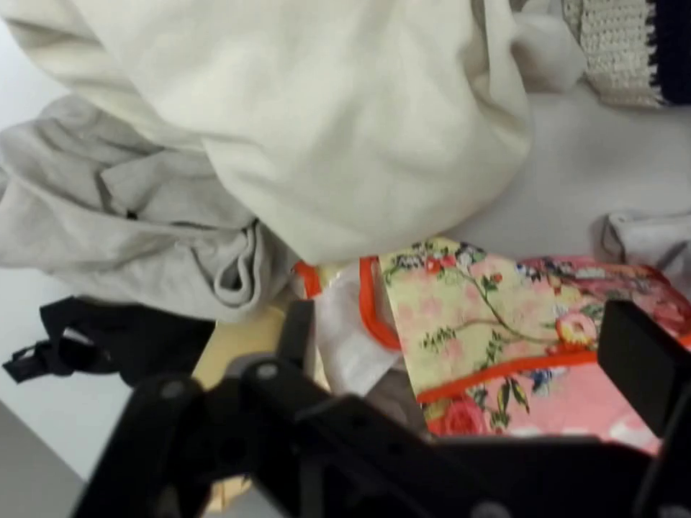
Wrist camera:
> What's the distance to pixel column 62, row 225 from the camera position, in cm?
approx. 45.1 centimeters
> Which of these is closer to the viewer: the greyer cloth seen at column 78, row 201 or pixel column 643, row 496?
pixel column 643, row 496
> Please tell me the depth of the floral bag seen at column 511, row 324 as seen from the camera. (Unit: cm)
approx. 40.6 centimeters
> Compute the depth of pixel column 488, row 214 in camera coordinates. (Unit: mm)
approx. 559 millimeters
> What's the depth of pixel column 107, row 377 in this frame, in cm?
approx. 79.0 centimeters
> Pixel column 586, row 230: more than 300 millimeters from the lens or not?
yes
